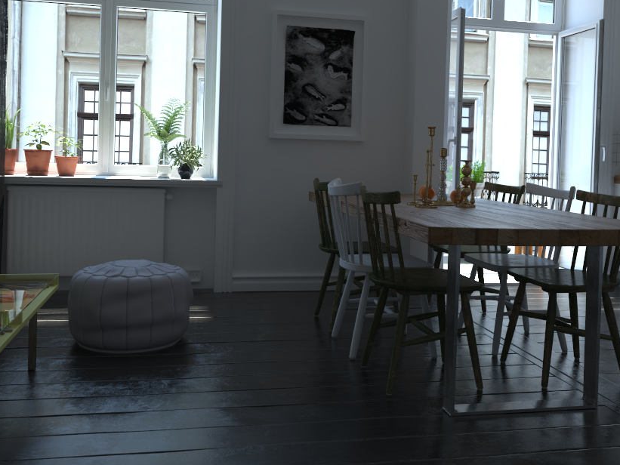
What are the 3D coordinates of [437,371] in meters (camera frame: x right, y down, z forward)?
(0.58, 0.62, 3.07)

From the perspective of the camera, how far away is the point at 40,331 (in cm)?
356

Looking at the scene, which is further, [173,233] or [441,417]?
[173,233]

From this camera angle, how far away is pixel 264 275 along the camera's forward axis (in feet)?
15.4

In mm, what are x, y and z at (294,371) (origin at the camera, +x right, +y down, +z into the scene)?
(-66, 610, 3006)

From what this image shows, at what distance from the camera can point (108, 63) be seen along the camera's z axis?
4.78 metres

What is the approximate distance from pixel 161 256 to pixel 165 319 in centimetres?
140

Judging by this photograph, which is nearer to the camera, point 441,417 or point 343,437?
point 343,437

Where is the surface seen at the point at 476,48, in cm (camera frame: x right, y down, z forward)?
(348, -382, 1351)

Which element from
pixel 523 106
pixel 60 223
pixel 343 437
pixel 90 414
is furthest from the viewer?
pixel 523 106

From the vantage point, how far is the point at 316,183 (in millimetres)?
3745

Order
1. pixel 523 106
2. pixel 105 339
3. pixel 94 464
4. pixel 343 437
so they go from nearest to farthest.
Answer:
pixel 94 464
pixel 343 437
pixel 105 339
pixel 523 106

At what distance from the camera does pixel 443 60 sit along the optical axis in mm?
4574

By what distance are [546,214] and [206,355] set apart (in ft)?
5.69

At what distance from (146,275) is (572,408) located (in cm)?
196

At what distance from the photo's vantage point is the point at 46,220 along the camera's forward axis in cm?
441

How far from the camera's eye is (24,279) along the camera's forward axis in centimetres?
819

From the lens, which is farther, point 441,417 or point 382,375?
point 382,375

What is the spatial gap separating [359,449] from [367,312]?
1.96 metres

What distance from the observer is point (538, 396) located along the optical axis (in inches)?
109

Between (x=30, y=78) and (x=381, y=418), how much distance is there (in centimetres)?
363

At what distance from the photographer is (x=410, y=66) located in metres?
4.65

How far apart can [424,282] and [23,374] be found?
1.73 meters
